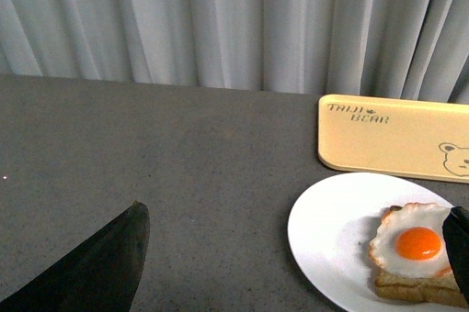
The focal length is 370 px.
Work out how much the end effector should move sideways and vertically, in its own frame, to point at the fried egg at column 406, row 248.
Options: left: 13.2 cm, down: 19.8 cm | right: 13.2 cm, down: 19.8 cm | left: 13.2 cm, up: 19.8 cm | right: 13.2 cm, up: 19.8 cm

right: 13.2 cm, down: 19.8 cm

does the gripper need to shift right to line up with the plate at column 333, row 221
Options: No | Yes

Yes

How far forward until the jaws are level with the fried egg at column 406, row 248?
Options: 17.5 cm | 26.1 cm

17.5 cm

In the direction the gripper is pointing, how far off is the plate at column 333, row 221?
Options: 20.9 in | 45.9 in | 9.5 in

9.5 in

